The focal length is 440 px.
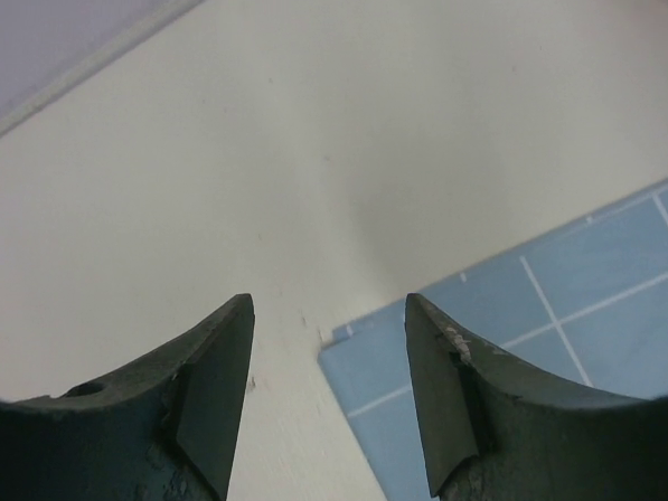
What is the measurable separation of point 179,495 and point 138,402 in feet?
0.085

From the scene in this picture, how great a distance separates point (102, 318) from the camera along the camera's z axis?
33.6cm

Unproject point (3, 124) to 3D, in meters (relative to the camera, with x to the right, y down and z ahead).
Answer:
(-0.269, -0.103, 0.350)

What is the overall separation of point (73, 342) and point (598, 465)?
1.251 ft

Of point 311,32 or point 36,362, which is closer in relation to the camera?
point 311,32

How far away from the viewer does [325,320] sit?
299 millimetres

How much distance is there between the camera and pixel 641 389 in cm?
25.9

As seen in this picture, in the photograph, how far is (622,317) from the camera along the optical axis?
26.1 centimetres

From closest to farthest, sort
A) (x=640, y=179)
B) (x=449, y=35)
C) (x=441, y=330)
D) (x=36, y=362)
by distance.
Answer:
(x=441, y=330) < (x=640, y=179) < (x=449, y=35) < (x=36, y=362)

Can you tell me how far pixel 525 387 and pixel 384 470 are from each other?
0.253 m

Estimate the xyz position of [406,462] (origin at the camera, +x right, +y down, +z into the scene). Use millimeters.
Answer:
(48, 141, 290)

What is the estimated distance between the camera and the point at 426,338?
11.5 cm

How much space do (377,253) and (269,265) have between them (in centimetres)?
7.7

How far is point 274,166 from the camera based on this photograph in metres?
0.304

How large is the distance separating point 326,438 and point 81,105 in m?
0.311

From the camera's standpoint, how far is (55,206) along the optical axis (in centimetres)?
34.2

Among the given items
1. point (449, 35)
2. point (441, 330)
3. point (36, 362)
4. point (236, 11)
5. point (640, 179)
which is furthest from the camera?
point (36, 362)

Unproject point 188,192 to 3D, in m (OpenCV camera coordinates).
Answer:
(-0.106, -0.042, 0.318)

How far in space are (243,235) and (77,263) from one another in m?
0.141

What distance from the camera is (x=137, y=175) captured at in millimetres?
326

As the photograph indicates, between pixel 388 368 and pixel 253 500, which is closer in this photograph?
pixel 388 368

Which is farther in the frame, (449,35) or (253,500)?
(253,500)

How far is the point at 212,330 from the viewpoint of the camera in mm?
108
